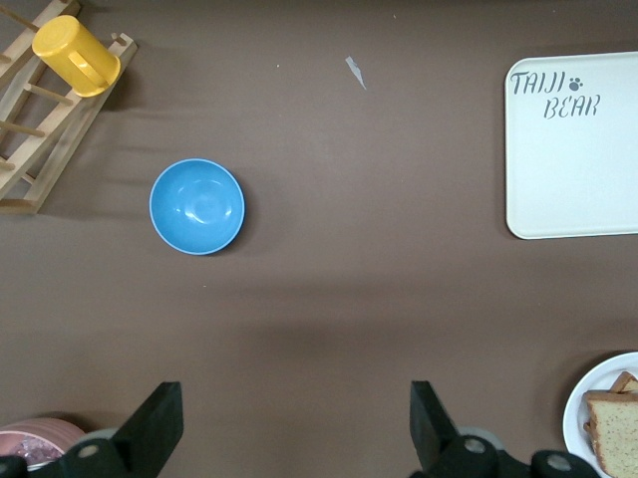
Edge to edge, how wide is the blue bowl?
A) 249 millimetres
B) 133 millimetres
B
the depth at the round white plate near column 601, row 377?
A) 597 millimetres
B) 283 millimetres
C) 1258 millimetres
A
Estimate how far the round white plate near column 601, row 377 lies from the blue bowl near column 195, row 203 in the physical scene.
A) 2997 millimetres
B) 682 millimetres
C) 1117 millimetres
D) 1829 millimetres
B
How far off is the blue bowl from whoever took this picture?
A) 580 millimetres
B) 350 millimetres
A
